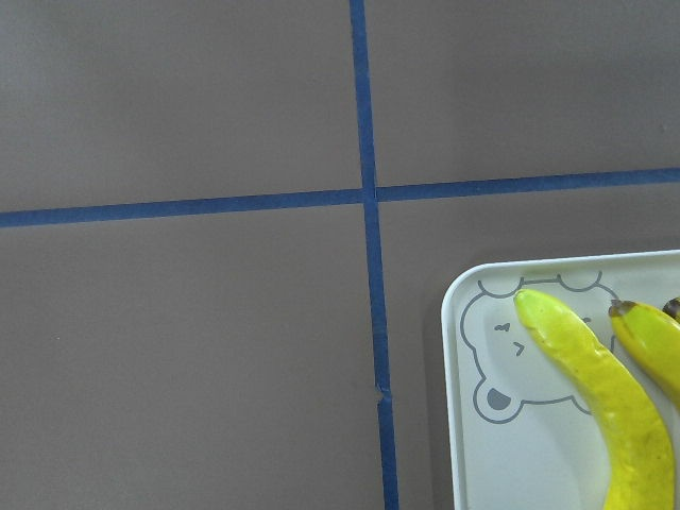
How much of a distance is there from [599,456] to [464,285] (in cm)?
15.4

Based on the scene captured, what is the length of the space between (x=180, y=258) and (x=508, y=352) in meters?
0.23

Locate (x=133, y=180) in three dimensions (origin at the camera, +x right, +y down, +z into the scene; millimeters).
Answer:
(-138, -52, 328)

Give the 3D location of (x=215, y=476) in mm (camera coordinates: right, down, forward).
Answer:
(-84, 147, 333)

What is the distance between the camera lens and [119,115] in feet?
1.07

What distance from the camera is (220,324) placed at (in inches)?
13.05

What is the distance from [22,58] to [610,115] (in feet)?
1.30

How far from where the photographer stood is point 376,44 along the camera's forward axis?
1.089 ft

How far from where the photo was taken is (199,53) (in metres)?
0.33

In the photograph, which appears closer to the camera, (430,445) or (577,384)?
(577,384)

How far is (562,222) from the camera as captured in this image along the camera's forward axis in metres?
0.34

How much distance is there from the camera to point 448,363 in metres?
0.33

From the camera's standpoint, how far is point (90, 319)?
0.33 meters

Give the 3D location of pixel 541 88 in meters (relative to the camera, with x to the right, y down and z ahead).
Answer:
(0.137, -0.115, 0.336)

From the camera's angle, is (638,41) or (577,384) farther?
(638,41)

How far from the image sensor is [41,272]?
1.073ft

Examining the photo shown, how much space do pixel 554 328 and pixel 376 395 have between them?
122 mm

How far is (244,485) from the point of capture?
333 mm

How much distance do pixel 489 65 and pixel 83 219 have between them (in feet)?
0.95

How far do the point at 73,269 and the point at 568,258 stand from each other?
12.95 inches
